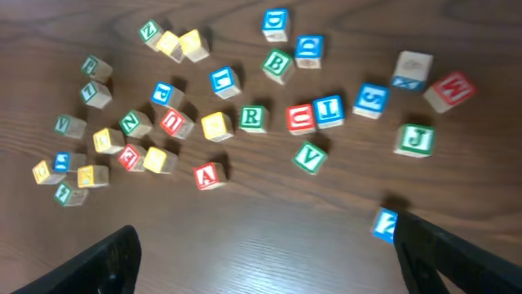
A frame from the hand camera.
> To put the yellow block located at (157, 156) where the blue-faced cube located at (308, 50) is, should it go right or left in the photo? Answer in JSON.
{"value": "right"}
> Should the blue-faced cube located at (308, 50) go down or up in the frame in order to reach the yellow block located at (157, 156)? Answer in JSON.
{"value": "down"}
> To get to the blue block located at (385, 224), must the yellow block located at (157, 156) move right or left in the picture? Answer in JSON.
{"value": "right"}
